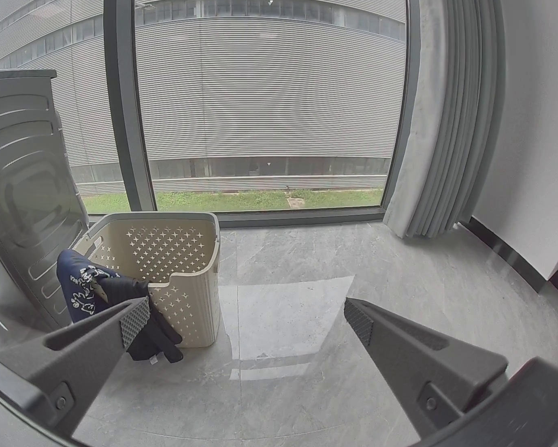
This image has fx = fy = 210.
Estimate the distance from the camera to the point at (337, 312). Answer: Approximately 757 millimetres.
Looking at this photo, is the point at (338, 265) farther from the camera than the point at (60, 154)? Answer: Yep.
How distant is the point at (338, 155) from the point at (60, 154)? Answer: Roughly 1281 millimetres in a straight line.
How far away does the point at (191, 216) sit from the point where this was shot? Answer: Approximately 587 millimetres.
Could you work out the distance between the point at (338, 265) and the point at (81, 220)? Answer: My estimate is 1099 millimetres.
